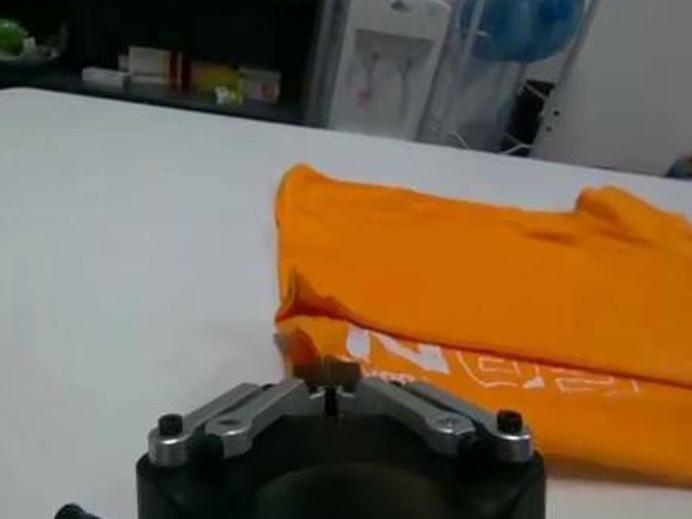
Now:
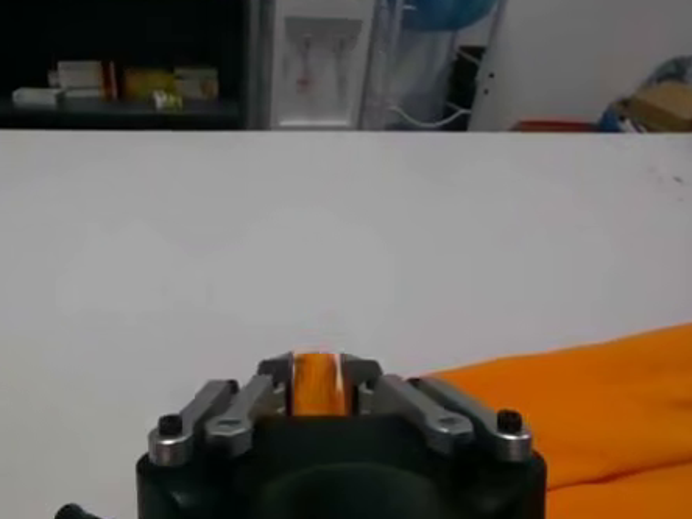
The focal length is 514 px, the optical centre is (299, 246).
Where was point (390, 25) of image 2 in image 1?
[460, 49]
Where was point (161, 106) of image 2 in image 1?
[221, 101]
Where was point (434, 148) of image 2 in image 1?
[498, 170]
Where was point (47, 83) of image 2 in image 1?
[117, 65]
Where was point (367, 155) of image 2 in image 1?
[429, 166]
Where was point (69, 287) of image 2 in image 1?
[119, 249]
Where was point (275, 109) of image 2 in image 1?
[332, 119]
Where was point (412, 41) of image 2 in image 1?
[479, 68]
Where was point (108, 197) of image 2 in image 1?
[167, 170]
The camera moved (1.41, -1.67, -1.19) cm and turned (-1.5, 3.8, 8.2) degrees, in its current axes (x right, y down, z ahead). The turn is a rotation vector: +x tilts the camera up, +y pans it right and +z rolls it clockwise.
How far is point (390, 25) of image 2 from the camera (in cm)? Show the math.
Same point in image 1: (460, 49)
Lens distortion: small
With the camera's turn undone = (460, 49) rotated by (1.5, -3.8, -8.2) degrees = (395, 18)
Disparity in y = 18 − 25 = -7 px, too small to triangulate
Depth ≈ 165.1 cm
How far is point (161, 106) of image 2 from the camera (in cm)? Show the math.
Same point in image 1: (221, 101)
Lens distortion: small
With the camera's turn undone = (221, 101) rotated by (1.5, -3.8, -8.2) degrees = (164, 100)
Disparity in y = 100 − 106 = -6 px, too small to triangulate
Depth ≈ 162.8 cm
